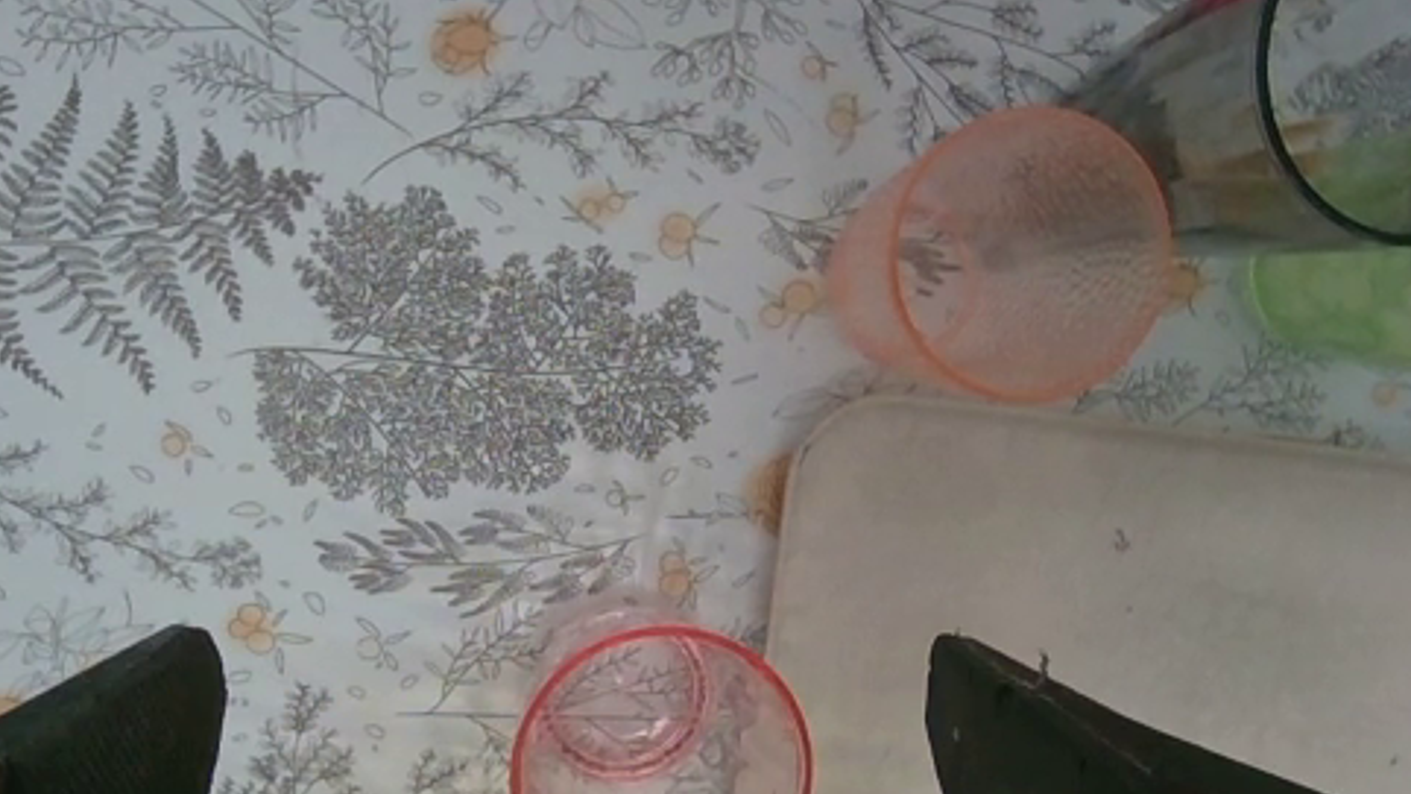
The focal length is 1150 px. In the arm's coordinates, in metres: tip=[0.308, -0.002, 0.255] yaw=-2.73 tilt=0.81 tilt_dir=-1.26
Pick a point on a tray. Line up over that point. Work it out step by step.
Tray: pixel (1289, 607)
Where the gripper would land: (507, 518)
Gap right in the image ≈ 0.286 m
Gap up in the image ≈ -0.037 m
Image right, in the arm's axes = (cos(yaw), sin(yaw)) = (cos(-2.73), sin(-2.73)) = (-0.916, -0.400)
Image up, in the arm's axes = (-sin(yaw), cos(yaw)) = (0.400, -0.916)
Move = gap right × image right + gap up × image up = 0.286 × (-0.916, -0.400) + (-0.037) × (0.400, -0.916) = (-0.277, -0.081) m
New position = tip + move = (0.308, -0.002) + (-0.277, -0.081) = (0.031, -0.083) m
Length of the move = √((-0.277)² + (-0.081)²) = 0.289 m
Lined up before the move (within 0.02 m)? 0.289 ≥ 0.02, so no
